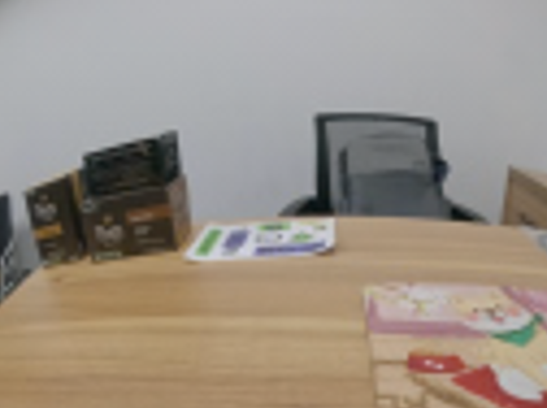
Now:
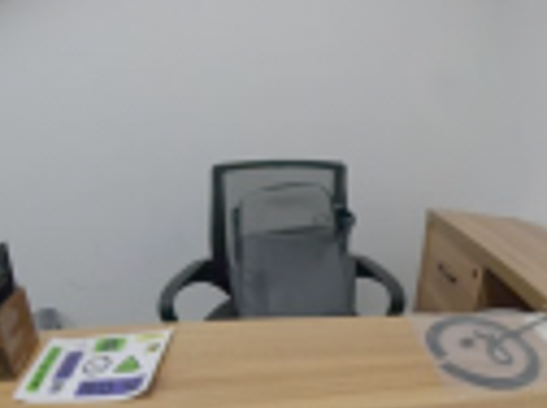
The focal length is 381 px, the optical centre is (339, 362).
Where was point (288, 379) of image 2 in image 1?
[446, 251]
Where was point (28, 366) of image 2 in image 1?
[189, 241]
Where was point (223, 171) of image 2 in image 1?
[326, 120]
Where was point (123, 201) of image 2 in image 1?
[215, 149]
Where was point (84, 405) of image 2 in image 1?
[267, 260]
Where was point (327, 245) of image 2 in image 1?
[426, 188]
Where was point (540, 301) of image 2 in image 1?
out of view
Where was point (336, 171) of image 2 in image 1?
[428, 127]
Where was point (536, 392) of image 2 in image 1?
out of view
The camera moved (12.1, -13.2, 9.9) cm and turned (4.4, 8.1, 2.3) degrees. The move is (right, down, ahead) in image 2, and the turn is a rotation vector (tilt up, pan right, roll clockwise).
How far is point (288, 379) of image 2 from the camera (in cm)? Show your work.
Match in image 1: (446, 251)
Lens distortion: too large to triangulate
Depth by eye ≈ 40.3 cm
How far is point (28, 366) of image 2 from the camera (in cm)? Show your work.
Match in image 1: (189, 241)
Lens distortion: too large to triangulate
Depth by eye ≈ 38.1 cm
